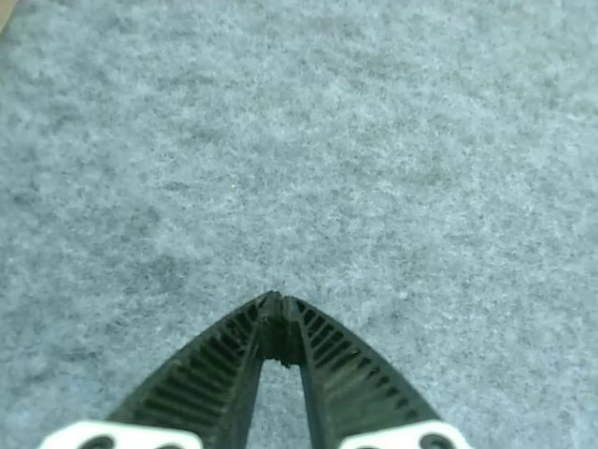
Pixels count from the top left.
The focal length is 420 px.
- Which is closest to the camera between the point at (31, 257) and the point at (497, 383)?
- The point at (31, 257)
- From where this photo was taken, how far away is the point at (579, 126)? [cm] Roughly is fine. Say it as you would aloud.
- Eighteen centimetres
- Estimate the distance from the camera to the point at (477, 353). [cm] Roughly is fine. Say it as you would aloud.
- Fifteen centimetres
